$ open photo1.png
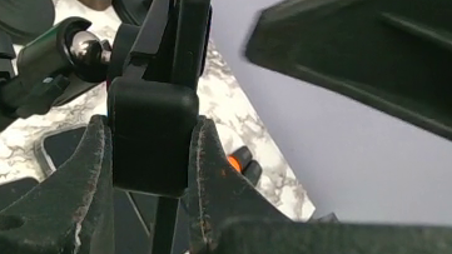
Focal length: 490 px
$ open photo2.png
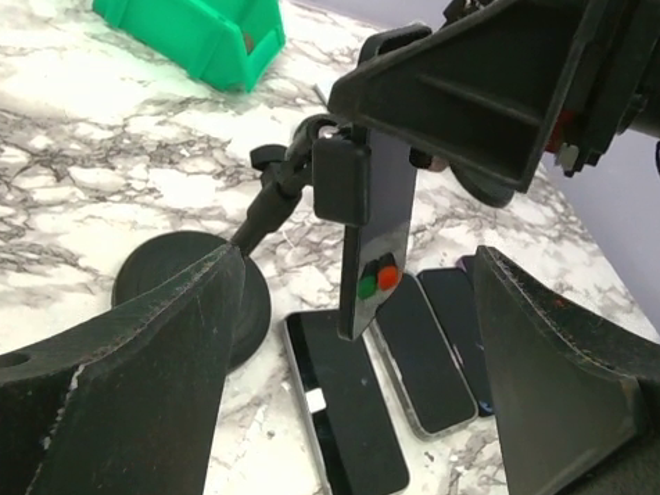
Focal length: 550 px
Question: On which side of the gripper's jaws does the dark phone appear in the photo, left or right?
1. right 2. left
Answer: 1

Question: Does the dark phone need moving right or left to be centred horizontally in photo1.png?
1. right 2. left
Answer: 1

